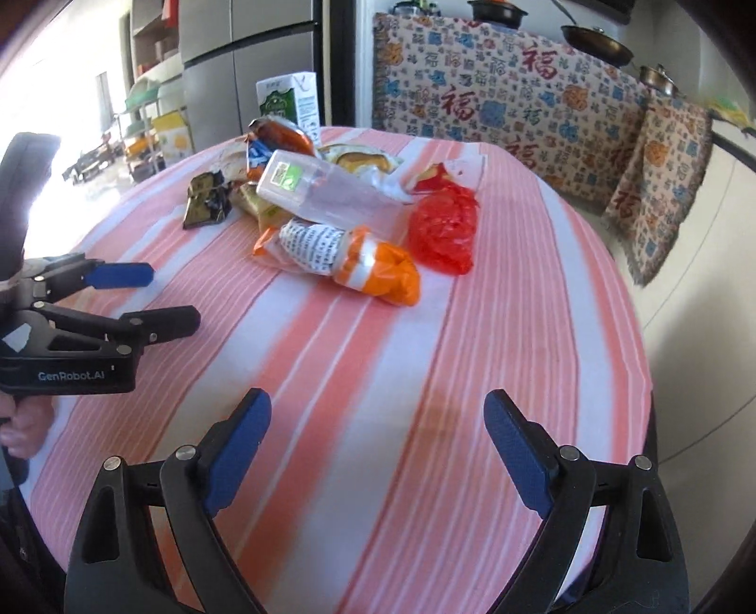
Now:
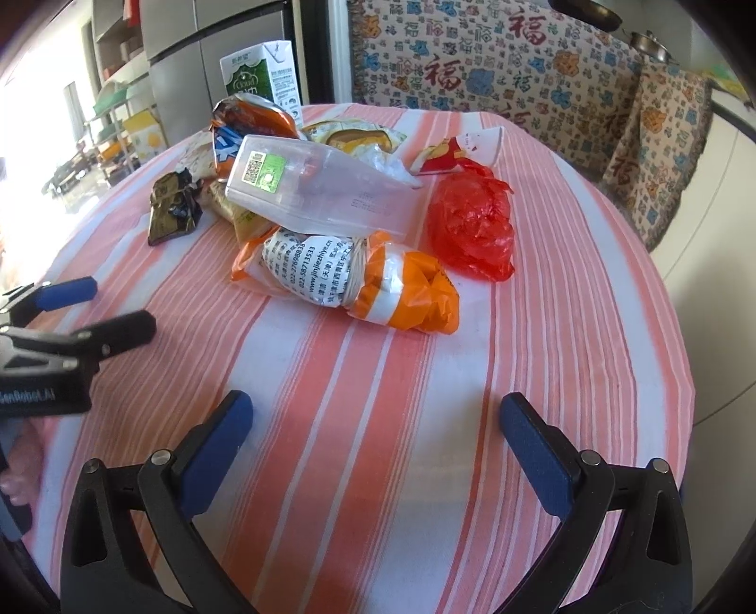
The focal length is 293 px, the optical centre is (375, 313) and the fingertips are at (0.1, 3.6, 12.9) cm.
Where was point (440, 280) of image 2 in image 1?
[405, 264]
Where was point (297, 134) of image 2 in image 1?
[314, 153]
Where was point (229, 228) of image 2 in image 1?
[253, 221]
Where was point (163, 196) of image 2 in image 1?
[199, 190]
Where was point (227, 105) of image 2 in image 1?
[260, 123]
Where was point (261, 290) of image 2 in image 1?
[274, 264]
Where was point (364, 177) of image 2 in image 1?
[362, 190]
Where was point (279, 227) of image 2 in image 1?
[294, 216]
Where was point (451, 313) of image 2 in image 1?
[411, 287]
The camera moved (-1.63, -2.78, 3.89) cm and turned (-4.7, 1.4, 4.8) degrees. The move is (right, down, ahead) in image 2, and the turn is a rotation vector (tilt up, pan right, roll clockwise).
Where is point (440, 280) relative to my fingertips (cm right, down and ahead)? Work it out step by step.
Match in image 1: (405, 264)
Lens distortion: small
Corrected for the turn = (405, 264) rotated by (4.7, -1.4, -4.8) degrees = (393, 237)
Parallax in x = 393 - 440 = -47 px
Pixels from centre = 393 - 375 = 18 px
Depth = (focal length * move right - pixels from centre * move ahead) / parallax = (293 * (-1.63) - 18 * 3.89) / (-47) = (-477.59 - 70.02) / (-47) = -547.61 / (-47) = 11.7 cm
Right of the camera = (x - centre x) * depth / focal length = (440 - 375) * 11.7 / 293 = 2.6 cm
Down from the camera = (y - centre y) * depth / focal length = (280 - 313) * 11.7 / 293 = -1.3 cm
From the fingertips = (right, down, depth) - fingertips = (2.6, -1.3, 11.7) - (0.1, 3.6, 12.9) = (2.5, -4.9, -1.2) cm
Would the fingertips close on that exact spot? no
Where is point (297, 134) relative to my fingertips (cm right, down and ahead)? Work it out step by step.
Match in image 1: (314, 153)
Lens distortion: too large to triangulate
Estimated depth ~ 15.8 cm
Right of the camera ~ -5.0 cm
Down from the camera ~ -11.5 cm
From the fingertips = (right, down, depth) - fingertips = (-5.0, -11.5, 15.8) - (0.1, 3.6, 12.9) = (-5.1, -15.1, 2.9) cm
Would the fingertips close on that exact spot? no
